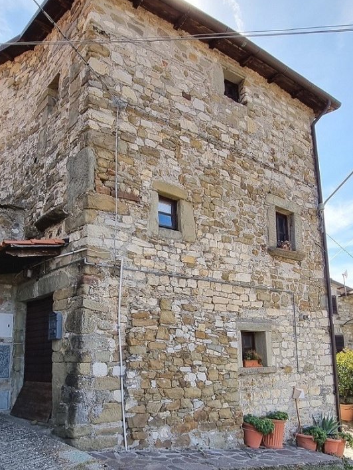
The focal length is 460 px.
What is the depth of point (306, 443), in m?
7.293
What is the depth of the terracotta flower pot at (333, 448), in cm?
732.8
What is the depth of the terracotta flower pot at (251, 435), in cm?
652.3
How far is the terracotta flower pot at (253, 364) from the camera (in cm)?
711.7
